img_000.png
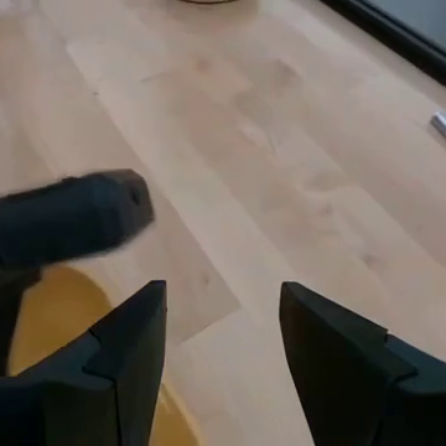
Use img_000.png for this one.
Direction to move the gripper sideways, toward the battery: right.
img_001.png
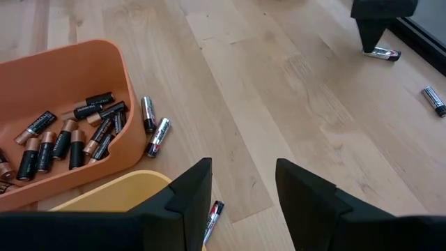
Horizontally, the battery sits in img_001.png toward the left.
